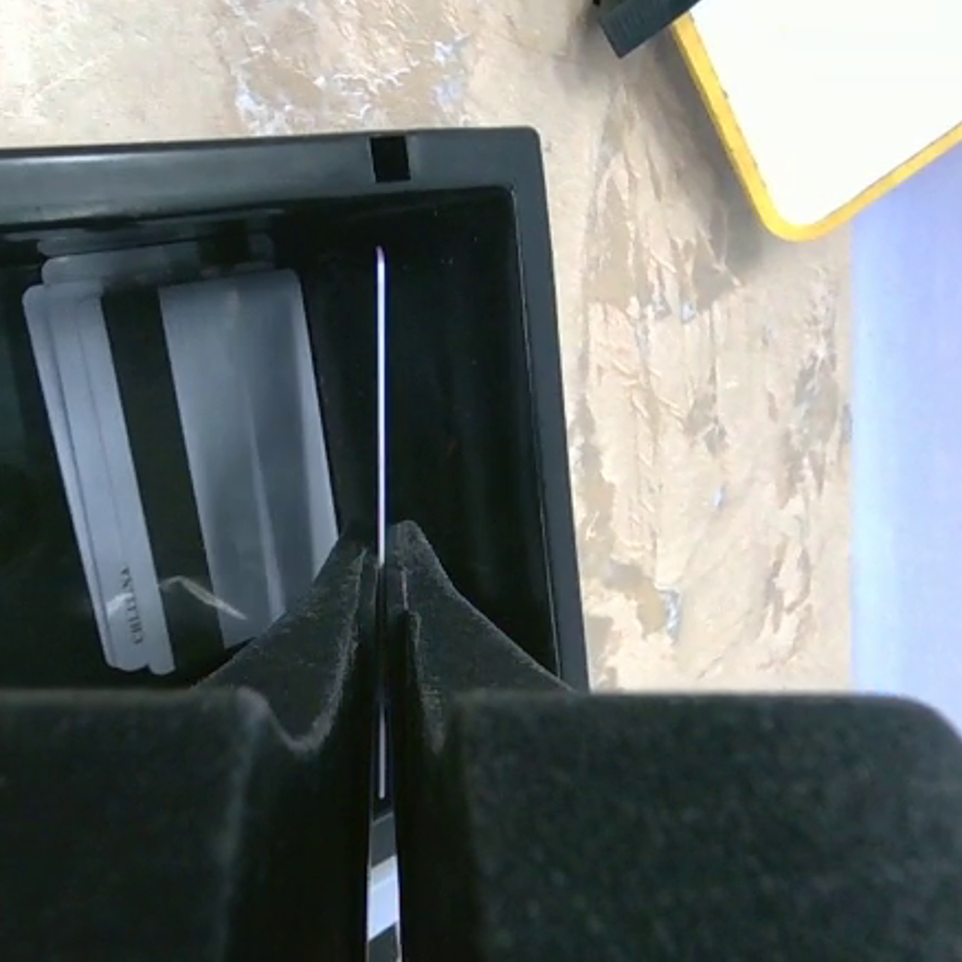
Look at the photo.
To bring the black tray at <543, 414> to the pale card, should the robot move it toward the left or the right side of the image?
A: left
B: right
Answer:
A
Moving forward 2 cm, would the gripper's fingertips stop short of the pale card?
A: Yes
B: No
Answer:
A
